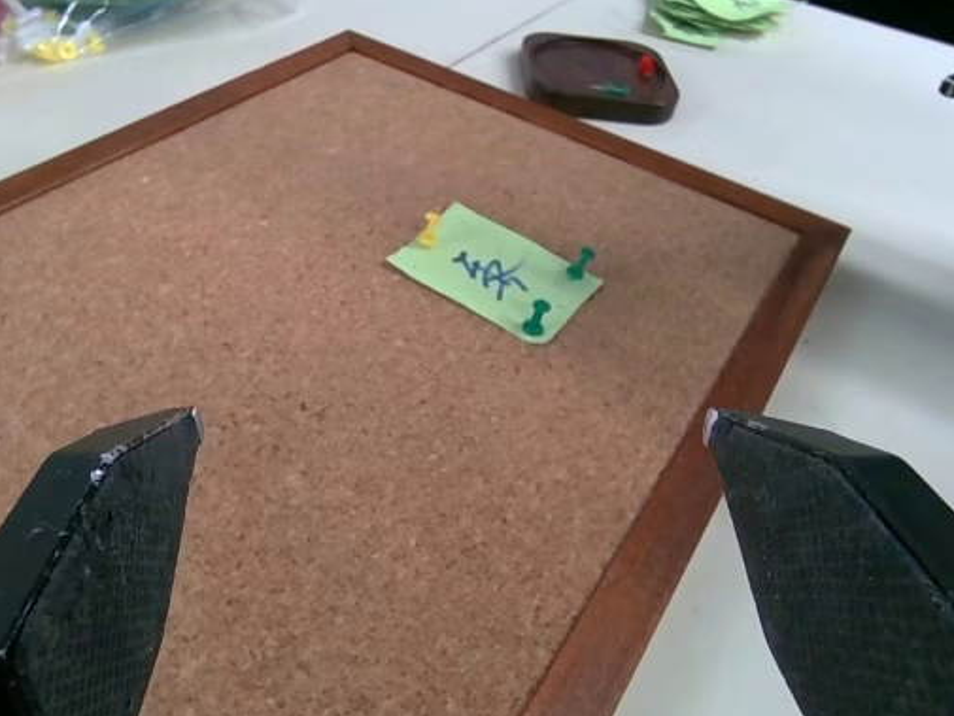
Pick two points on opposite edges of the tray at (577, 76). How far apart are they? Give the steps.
Physical size ≈ 9.4 cm
Opposite edges: (519, 70), (676, 88)
Size in pixels = √((676 − 519)² + (88 − 70)²) = 158 px
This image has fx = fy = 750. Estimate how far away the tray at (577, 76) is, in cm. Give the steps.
Depth = focal length × physical size / size in pixels = 750 × 9.4 / 158 = 44.6 cm
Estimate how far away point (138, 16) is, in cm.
43.0
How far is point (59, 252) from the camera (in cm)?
27.9
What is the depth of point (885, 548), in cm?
6.8
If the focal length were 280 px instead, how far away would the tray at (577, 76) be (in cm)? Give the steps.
Depth = focal length × physical size / size in pixels = 280 × 9.4 / 158 = 16.7 cm
